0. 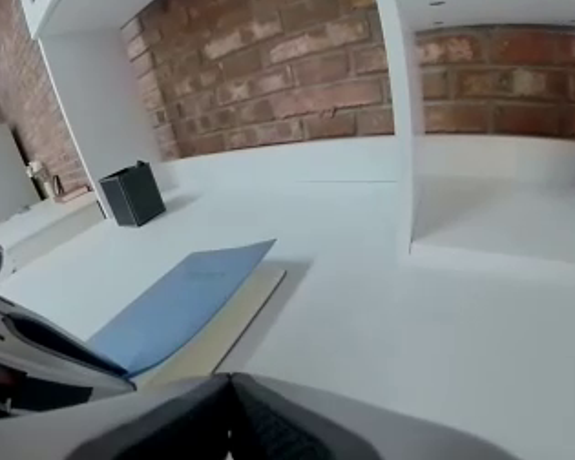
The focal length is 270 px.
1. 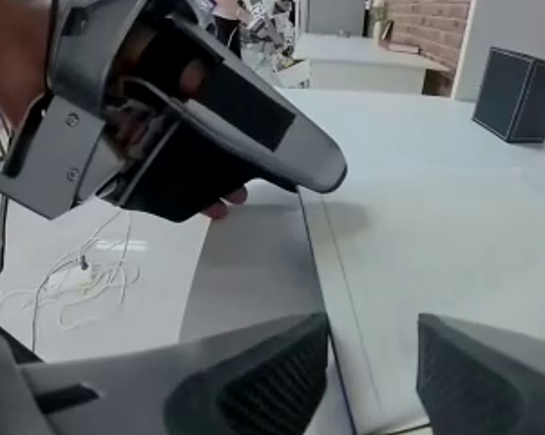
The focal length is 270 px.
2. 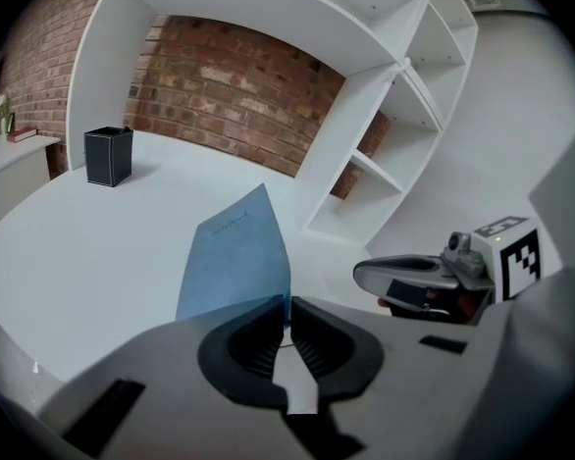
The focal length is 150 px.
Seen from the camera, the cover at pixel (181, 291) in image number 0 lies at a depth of 28.7 centimeters.
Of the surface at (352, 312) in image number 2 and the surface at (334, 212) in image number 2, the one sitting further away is the surface at (334, 212) in image number 2.
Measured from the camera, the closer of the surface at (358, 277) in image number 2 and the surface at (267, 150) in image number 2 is the surface at (358, 277) in image number 2.
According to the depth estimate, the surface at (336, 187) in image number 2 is 70.2 centimeters from the camera.
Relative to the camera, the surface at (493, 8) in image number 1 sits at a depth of 29.0 centimeters.
